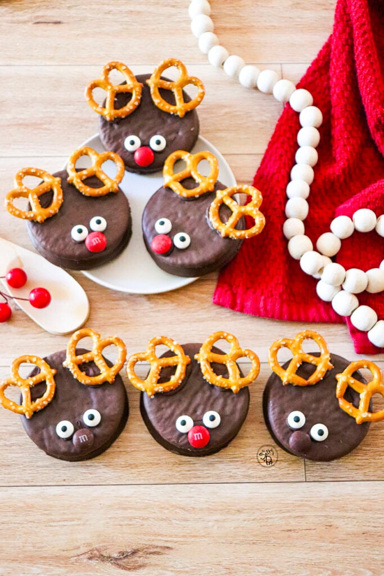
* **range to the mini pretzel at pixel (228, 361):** 0.561 metres
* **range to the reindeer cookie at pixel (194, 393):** 0.562 metres
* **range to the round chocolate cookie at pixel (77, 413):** 0.559 metres
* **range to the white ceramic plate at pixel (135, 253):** 0.600 metres
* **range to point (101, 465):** 0.573 metres
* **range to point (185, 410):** 0.558 metres
